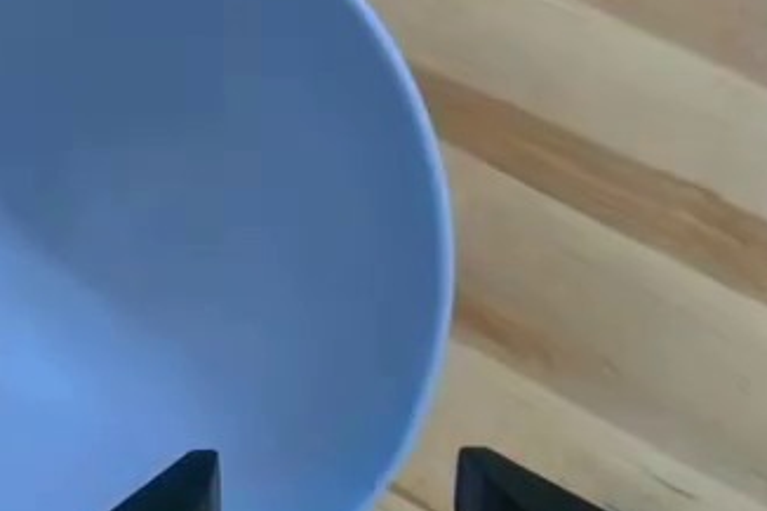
Pushing it away from the image centre, which direction does the bowl at (90,257) go: left or right?
left

After a top-bottom mirror of this image, would the part of the bowl at (90,257) sit in the right or left half?
left

